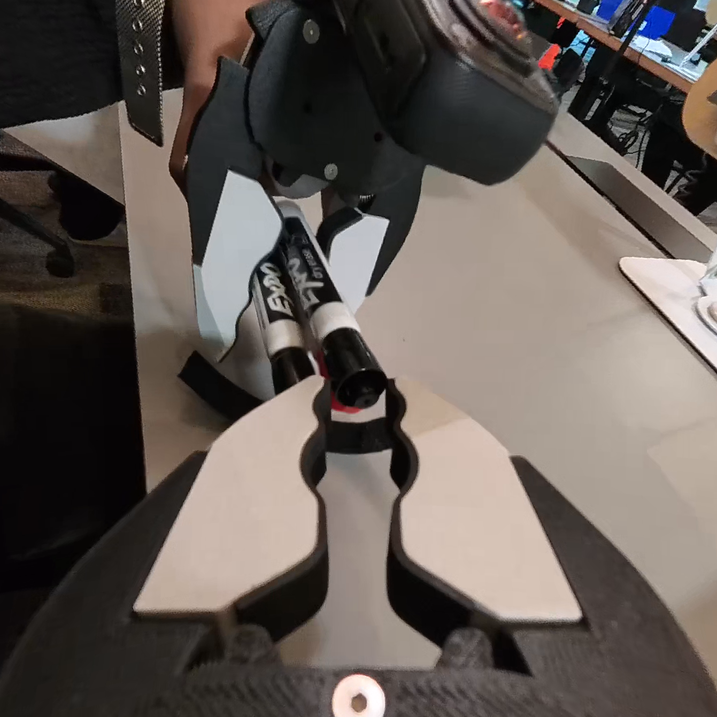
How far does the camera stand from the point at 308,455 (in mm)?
95

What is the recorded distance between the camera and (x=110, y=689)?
0.050 meters

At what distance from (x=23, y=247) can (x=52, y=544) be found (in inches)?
48.56

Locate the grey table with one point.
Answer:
[542,393]

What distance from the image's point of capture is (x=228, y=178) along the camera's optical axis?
0.564 ft

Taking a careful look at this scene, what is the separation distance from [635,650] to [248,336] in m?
0.244

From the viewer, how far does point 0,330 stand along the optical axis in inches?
12.17

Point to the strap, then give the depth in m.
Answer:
(356, 434), 0.229 m

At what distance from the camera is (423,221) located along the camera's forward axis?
43.3 cm

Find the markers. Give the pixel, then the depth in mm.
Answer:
[320, 304], 163 mm

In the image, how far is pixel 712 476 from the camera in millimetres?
294

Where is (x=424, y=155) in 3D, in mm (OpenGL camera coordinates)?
(17, 48, -112)

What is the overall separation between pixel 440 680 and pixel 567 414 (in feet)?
0.936

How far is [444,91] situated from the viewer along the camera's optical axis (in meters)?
0.100

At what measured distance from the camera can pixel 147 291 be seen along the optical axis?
0.273 meters

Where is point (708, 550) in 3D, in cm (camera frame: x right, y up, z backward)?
(21.4, -11.8, -24.8)
